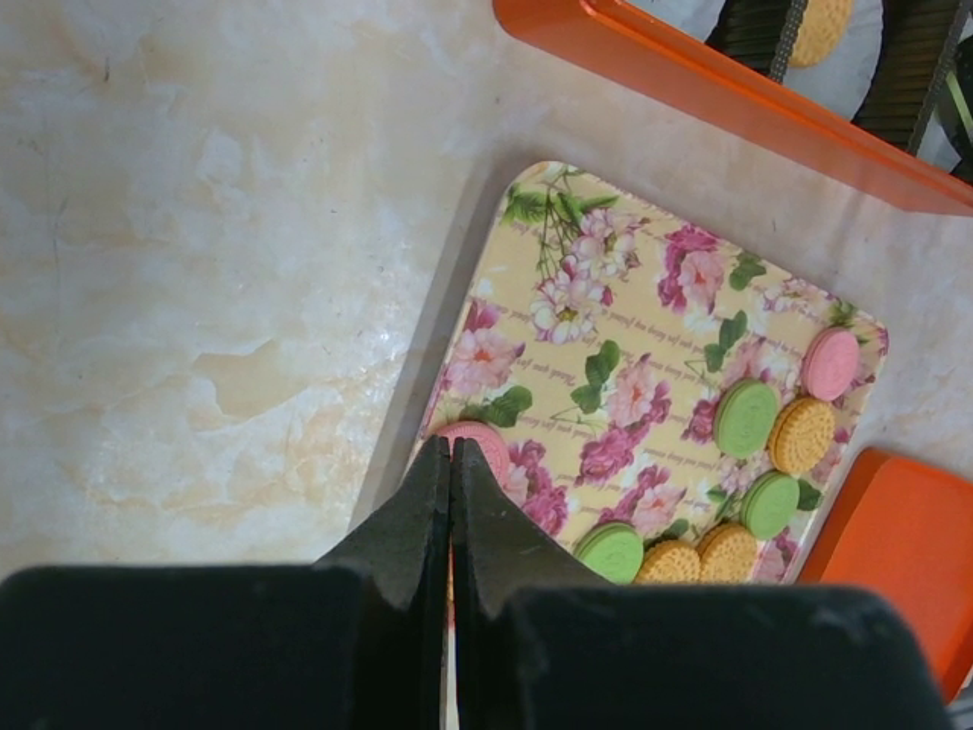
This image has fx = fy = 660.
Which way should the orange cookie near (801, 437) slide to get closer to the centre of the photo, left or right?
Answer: left
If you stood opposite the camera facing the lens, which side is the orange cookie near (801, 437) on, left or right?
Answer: left
